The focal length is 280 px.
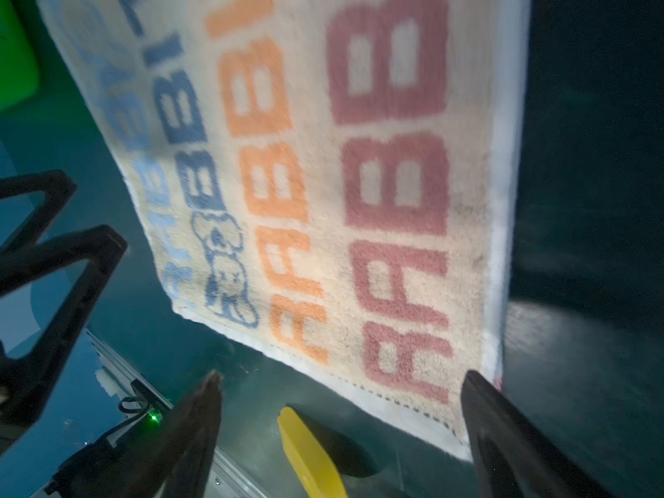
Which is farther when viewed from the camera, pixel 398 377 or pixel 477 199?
pixel 398 377

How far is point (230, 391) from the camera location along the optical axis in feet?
0.973

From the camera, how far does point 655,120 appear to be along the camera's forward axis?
0.068 meters

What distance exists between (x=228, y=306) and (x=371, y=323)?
0.111 metres

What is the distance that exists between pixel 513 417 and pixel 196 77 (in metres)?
0.176

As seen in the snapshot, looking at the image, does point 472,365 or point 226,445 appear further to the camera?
point 226,445

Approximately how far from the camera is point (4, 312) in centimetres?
53.1

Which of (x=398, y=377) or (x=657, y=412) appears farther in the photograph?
(x=398, y=377)

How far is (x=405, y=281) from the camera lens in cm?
12.0

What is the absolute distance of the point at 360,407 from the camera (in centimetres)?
17.1

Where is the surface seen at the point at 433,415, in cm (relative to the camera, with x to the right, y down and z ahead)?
(5.0, 7.6, 14.2)

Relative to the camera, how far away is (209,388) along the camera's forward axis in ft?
0.297

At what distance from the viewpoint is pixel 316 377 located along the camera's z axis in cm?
18.1

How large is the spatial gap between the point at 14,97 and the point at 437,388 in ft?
1.321

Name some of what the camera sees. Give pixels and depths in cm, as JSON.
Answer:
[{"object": "towel", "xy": [323, 194], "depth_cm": 12.4}, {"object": "yellow toy shovel", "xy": [309, 452], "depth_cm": 21.2}]

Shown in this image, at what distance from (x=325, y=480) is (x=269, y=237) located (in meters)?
0.165

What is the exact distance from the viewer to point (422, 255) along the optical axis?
111 millimetres

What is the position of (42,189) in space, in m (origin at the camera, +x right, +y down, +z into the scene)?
(-0.175, -0.034, 0.169)
